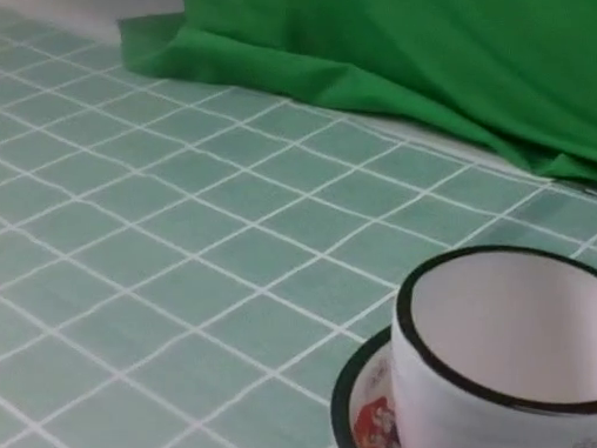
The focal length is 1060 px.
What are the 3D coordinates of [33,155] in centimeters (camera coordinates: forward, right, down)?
(61.5, -14.9, -3.9)

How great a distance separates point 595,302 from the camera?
32.2 centimetres

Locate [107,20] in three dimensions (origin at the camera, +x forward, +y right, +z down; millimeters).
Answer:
(815, -144, -154)

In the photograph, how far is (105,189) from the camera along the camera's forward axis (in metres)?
0.573

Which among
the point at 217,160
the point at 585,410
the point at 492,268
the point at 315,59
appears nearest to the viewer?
the point at 585,410

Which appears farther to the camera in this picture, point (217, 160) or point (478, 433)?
point (217, 160)

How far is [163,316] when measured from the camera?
46.7 centimetres

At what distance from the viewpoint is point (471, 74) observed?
582mm

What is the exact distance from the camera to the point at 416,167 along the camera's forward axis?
0.570m

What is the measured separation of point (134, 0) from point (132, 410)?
51.6cm

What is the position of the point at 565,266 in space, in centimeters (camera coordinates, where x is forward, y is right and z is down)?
(32.9, 8.4, 1.3)

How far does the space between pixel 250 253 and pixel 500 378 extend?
0.200 metres

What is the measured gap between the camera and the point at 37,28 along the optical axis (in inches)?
31.80

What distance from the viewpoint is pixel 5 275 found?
50.5 centimetres

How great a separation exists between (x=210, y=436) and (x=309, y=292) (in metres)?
0.098

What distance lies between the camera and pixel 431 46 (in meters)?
0.596

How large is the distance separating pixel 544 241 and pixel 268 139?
18.7 cm

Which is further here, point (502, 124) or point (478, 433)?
point (502, 124)

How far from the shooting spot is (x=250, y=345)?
0.445m

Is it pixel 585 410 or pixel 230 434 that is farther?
pixel 230 434

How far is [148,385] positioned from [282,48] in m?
0.305

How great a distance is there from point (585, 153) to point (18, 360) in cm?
29.3

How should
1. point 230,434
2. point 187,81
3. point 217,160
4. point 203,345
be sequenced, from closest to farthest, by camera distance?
point 230,434 < point 203,345 < point 217,160 < point 187,81
